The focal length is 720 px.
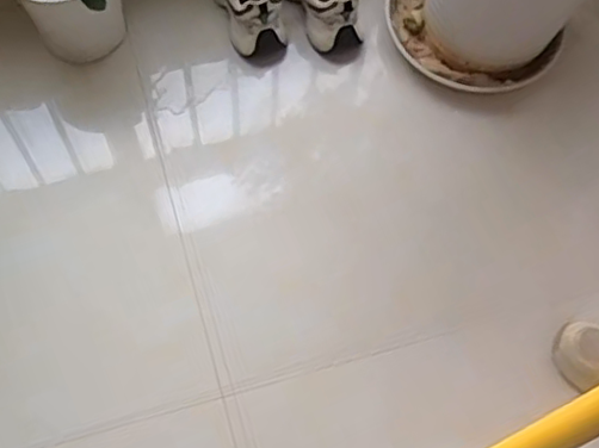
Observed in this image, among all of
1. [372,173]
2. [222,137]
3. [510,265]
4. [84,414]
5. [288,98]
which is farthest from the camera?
[222,137]

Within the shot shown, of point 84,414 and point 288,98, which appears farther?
point 288,98

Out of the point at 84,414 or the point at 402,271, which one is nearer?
the point at 84,414

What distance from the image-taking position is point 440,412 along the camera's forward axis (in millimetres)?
1116

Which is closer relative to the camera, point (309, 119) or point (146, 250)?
point (146, 250)

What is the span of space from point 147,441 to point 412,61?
0.80 meters

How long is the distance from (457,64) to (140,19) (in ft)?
2.07

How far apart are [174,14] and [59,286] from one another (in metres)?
0.62

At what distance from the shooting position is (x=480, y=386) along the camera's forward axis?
3.700ft

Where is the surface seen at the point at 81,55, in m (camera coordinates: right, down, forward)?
(-0.408, -0.316, 1.329)

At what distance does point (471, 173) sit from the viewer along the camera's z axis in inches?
52.86

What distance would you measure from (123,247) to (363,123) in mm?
1046

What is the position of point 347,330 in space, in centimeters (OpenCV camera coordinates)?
(7.7, 17.1, 117.0)

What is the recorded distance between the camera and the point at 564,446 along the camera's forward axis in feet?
1.52

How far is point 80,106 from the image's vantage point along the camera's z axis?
140.4cm

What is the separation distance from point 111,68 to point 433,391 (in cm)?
83.1

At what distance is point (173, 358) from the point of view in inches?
44.82

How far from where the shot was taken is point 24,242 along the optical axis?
128.7cm

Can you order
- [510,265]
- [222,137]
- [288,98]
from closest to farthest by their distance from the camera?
1. [510,265]
2. [288,98]
3. [222,137]

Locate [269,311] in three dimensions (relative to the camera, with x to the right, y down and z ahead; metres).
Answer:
(-0.051, 0.147, 1.213)

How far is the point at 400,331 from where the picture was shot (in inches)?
45.67

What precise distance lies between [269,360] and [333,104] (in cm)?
118.8

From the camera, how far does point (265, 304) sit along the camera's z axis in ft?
4.01
